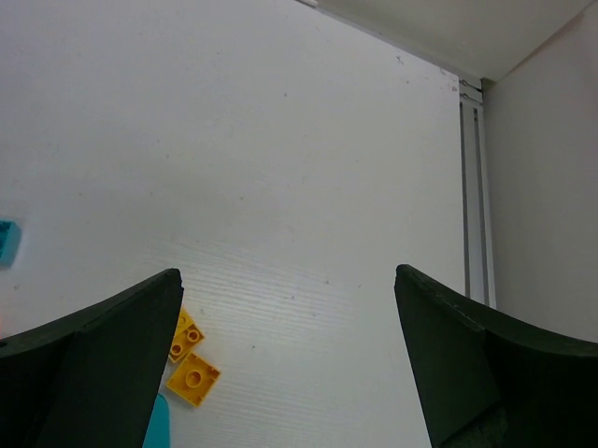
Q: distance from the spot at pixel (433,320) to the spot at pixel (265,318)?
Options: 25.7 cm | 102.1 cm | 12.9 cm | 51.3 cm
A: 25.7 cm
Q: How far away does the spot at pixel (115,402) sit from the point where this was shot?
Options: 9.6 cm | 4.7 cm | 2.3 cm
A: 9.6 cm
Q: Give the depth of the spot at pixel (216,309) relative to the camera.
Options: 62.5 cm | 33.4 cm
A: 33.4 cm
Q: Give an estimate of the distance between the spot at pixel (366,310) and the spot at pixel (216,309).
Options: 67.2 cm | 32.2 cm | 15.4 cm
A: 15.4 cm
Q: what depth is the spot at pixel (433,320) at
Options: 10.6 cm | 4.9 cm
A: 10.6 cm
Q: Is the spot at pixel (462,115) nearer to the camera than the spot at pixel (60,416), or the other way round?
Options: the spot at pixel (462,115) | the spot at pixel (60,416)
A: the spot at pixel (60,416)
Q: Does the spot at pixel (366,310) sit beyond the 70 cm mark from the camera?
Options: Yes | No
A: No
